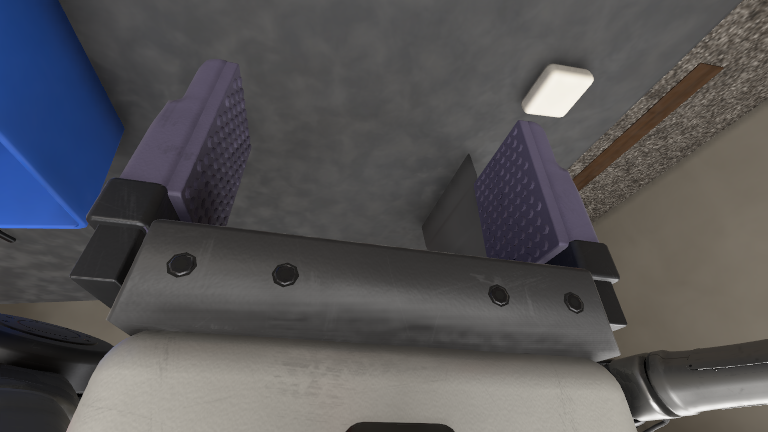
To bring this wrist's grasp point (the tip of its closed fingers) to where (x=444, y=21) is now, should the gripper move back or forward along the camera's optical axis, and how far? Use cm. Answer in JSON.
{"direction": "forward", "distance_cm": 30.0}

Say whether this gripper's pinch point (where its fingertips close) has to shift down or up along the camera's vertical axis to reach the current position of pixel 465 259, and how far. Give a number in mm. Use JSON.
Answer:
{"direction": "down", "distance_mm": 40}

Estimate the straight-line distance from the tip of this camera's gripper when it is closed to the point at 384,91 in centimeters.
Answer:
40.9

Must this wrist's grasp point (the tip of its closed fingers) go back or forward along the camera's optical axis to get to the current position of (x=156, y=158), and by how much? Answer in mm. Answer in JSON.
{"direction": "back", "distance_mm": 50}

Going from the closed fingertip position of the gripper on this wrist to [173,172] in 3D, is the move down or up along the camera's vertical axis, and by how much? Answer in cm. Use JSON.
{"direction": "down", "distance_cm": 2.1}

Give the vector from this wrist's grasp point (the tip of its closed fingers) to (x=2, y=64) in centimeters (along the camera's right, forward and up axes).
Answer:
(-32.5, 16.1, 9.9)

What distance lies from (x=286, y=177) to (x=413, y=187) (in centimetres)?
26.3

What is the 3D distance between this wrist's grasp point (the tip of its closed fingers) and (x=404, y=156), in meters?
0.516

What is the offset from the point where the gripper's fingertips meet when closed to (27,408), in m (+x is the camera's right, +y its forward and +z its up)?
(-0.156, 0.022, -0.116)

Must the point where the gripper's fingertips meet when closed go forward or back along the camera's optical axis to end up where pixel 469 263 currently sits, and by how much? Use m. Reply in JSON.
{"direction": "back", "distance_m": 0.055}

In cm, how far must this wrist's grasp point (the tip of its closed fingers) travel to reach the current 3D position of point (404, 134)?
47.4

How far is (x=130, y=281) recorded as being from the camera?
0.183 feet

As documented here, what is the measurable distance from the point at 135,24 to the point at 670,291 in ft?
9.522

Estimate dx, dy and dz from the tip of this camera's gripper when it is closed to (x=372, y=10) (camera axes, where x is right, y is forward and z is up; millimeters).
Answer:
(-12, 278, 217)

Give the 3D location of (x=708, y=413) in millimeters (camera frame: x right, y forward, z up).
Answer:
(1915, 1985, -1165)

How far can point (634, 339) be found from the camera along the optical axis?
7.930ft

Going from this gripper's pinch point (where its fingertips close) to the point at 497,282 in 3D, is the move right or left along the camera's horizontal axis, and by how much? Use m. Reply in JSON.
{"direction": "right", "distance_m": 0.027}

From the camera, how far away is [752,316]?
1805 millimetres

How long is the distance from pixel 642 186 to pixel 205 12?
9.312 ft

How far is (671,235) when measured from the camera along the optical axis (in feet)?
7.204
